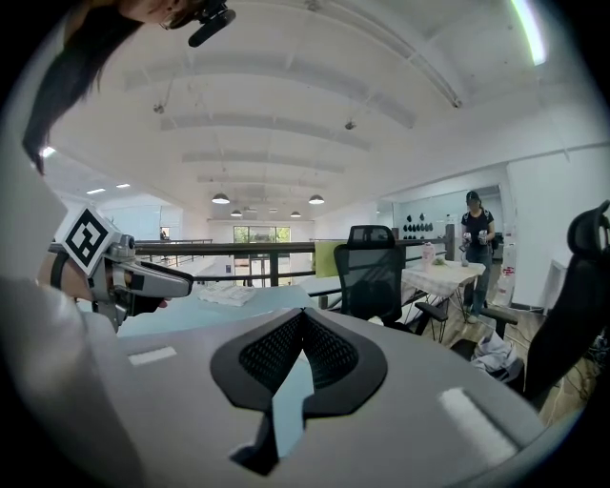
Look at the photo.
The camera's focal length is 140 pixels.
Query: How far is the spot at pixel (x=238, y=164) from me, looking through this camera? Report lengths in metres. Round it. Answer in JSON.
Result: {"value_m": 4.0}
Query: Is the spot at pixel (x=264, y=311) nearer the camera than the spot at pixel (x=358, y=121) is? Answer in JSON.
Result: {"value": true}
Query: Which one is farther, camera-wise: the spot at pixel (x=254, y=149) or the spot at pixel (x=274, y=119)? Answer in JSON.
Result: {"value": "spot at pixel (x=254, y=149)"}
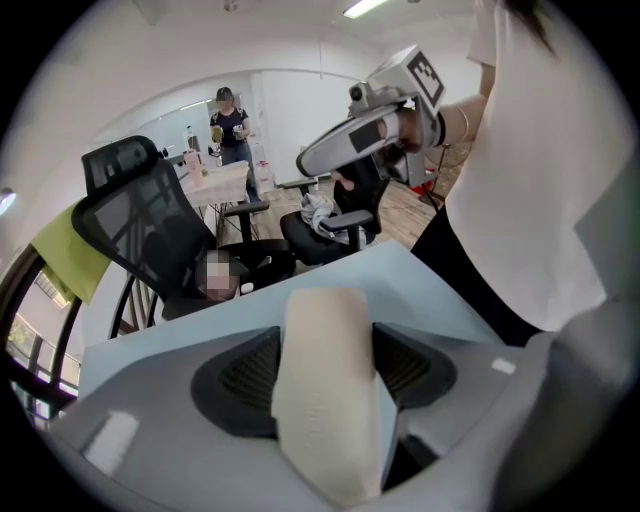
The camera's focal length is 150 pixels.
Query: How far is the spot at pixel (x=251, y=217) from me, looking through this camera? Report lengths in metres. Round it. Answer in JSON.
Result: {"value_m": 2.0}
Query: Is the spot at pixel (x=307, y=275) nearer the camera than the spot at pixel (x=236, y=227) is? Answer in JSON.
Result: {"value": true}
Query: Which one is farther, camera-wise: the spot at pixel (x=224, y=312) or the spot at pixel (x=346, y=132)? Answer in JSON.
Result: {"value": "spot at pixel (x=224, y=312)"}
